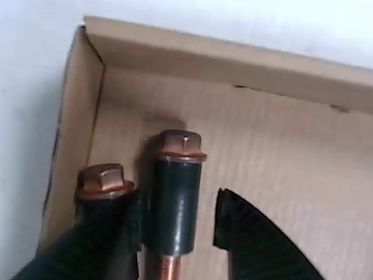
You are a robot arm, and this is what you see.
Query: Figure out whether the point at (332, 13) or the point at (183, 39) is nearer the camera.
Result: The point at (183, 39)
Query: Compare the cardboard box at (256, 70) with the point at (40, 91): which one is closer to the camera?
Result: The cardboard box at (256, 70)
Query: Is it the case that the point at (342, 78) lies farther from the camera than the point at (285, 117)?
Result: No
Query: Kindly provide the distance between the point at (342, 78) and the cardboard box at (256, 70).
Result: Roughly 2.1 centimeters
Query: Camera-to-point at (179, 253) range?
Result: Roughly 13.6 centimeters
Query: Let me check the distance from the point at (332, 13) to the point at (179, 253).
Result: Roughly 10.5 centimeters
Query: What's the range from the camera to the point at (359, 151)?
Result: Roughly 15.4 centimeters
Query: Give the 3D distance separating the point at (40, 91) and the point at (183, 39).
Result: Roughly 7.0 centimeters
